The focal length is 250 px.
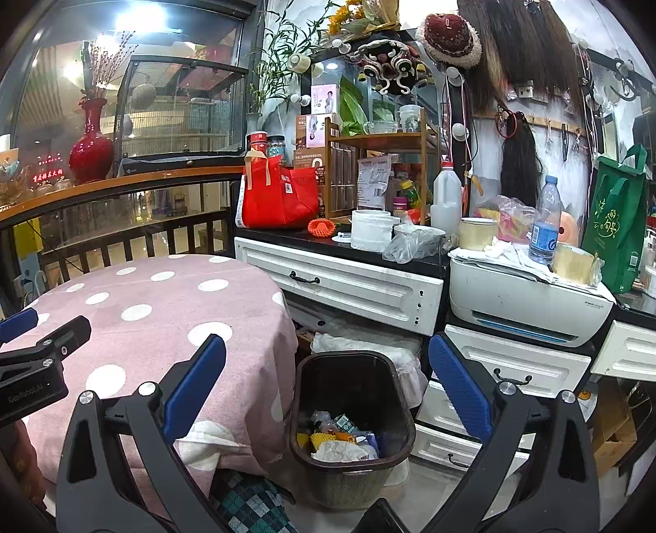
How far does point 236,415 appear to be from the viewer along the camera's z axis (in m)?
0.225

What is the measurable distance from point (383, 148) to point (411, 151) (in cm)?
10.3

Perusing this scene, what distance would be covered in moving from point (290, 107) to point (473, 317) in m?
1.296

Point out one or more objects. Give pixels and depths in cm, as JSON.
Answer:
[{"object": "dark oval plastic trash bin", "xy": [404, 414], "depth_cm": 37.8}]

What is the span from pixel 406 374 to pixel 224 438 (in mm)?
522

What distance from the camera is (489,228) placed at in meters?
0.479

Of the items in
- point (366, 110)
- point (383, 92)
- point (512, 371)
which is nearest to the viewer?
point (512, 371)

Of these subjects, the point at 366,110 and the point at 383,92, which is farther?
the point at 366,110

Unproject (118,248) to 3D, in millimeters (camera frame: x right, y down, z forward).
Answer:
(-1148, -95, 1018)

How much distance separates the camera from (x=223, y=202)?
1.549 metres

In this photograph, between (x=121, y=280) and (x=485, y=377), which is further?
(x=121, y=280)

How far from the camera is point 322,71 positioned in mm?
951

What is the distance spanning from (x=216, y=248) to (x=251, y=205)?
0.802 metres

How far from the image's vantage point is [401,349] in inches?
25.09

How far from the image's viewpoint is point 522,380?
43.4 cm

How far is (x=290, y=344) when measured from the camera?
0.398 m

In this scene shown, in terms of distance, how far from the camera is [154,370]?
24.6 cm

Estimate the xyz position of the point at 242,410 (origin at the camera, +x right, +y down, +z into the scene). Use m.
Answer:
(-0.096, 0.160, 0.235)
